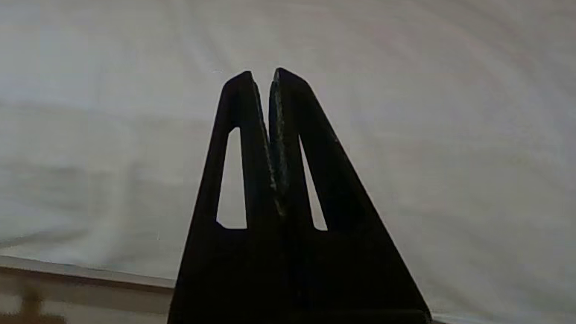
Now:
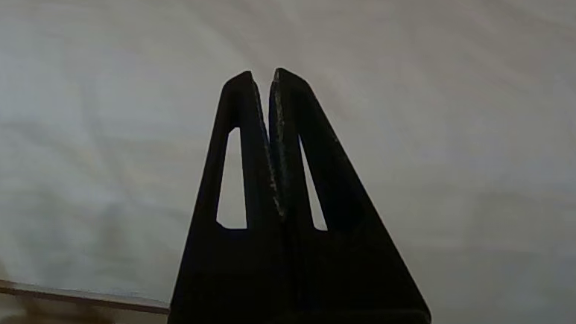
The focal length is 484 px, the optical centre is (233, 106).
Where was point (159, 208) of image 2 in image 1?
[414, 211]
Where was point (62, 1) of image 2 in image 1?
[283, 0]
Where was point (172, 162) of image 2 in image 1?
[439, 164]
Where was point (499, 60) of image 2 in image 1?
out of view
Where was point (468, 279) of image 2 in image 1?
out of view
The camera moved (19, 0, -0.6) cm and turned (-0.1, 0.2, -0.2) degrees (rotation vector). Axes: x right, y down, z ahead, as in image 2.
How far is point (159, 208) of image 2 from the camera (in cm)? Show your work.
In image 1: (414, 211)
Lens distortion: small
With the camera's turn undone = (414, 211) rotated by (0.1, -0.2, 0.2) degrees = (412, 211)
Shift in x = 412 - 159 = 253 px
Pixels from centre = 412 - 233 = 179 px
Depth = (focal length × move right - pixels from centre × move ahead) / shift = (484 × 19 - 179 × (-0.6)) / 253 = (9196 - (-107.4)) / 253 = 9303.4 / 253 = 36.8 cm
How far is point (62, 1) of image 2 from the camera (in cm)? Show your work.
In image 1: (283, 0)
Lens distortion: small
With the camera's turn undone = (283, 0) rotated by (0.1, -0.2, 0.2) degrees = (282, -1)
Shift in x = 282 - 62 = 220 px
Pixels from centre = 282 - 233 = 49 px
Depth = (focal length × move right - pixels from centre × move ahead) / shift = (484 × 19 - 49 × (-0.6)) / 220 = (9196 - (-29.4)) / 220 = 9225.4 / 220 = 41.9 cm
